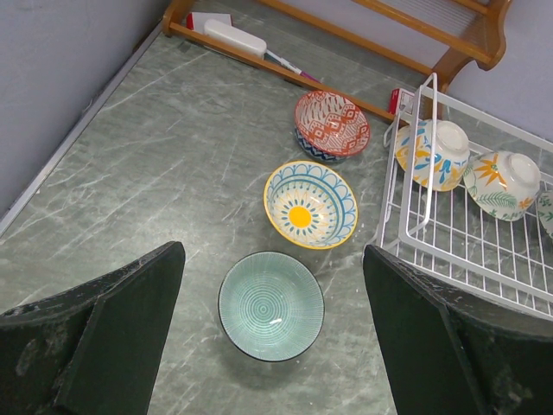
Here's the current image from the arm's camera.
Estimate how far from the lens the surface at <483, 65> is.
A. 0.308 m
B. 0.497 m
B
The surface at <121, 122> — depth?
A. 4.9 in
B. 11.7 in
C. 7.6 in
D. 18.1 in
D
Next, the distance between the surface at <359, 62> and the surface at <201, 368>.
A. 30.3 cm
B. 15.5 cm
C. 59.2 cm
C
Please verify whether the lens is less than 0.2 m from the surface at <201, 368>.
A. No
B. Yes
A
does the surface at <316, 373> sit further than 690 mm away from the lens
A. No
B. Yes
A
